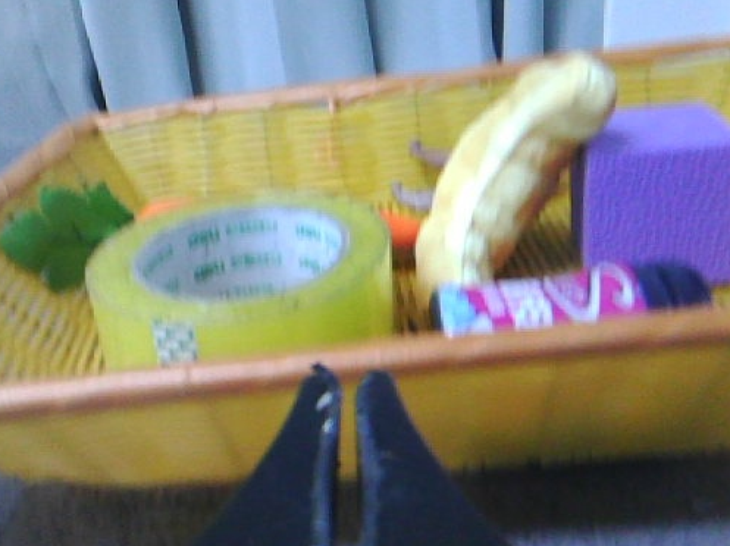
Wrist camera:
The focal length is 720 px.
Operator: What's the range from the camera to the spot at pixel (611,332)?
Robot: I'd say 16.9cm.
Operator: What is the depth value of the spot at pixel (401,436)?
Robot: It's 9.1cm away.
Operator: Please tell me the depth of the spot at pixel (724,102) as seen from the camera.
Robot: Estimated at 41.3cm.
